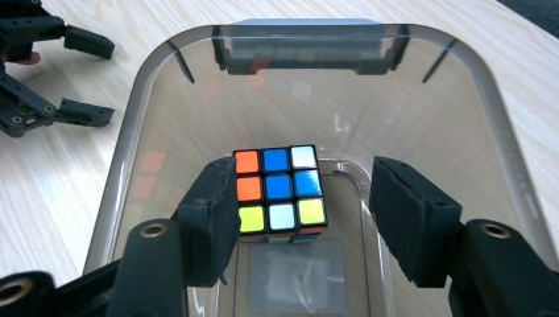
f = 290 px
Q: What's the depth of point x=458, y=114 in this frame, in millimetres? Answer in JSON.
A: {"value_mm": 139}
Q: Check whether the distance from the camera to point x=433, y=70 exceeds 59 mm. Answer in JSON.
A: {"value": true}
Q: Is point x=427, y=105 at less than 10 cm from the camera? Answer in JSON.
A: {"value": false}
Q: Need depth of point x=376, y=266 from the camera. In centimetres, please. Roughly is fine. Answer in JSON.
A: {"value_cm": 22}
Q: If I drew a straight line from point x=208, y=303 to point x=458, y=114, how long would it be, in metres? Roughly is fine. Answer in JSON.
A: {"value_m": 0.20}
